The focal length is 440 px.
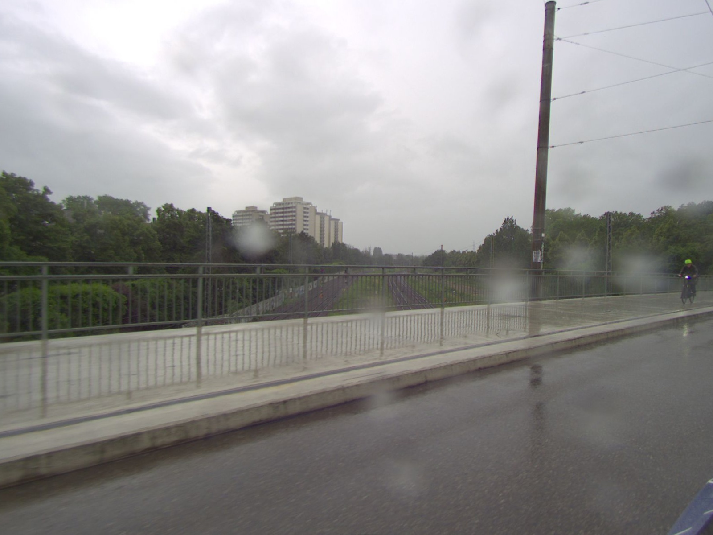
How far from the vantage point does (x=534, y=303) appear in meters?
15.1

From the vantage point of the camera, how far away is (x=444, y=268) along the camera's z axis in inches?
517

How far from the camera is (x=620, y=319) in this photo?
11.1 meters

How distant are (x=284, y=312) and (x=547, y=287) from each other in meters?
11.6

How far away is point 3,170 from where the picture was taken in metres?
43.3

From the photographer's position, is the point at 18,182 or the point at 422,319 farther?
the point at 18,182

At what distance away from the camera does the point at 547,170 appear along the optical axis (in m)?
17.0

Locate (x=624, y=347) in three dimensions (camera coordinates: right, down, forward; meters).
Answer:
(5.13, 1.47, 8.34)

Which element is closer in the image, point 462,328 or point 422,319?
point 462,328

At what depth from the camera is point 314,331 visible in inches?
327

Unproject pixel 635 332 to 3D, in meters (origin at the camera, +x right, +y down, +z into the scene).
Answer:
(6.63, 1.48, 10.37)

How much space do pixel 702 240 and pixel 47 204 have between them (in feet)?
281

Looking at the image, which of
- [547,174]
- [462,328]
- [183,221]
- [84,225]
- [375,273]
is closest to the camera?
[462,328]

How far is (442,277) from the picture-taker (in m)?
13.1

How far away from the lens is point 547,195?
17096 millimetres

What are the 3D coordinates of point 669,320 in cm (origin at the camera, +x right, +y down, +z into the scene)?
(881, 143, 1222)

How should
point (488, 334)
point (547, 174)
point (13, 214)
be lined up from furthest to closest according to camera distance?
point (13, 214), point (547, 174), point (488, 334)

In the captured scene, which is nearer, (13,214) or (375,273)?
(375,273)

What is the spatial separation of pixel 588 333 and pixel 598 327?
100 centimetres

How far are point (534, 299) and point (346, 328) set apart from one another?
1120 cm

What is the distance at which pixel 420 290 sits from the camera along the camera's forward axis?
12.5 metres

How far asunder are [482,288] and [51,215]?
4750 cm

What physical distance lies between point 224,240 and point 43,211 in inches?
803
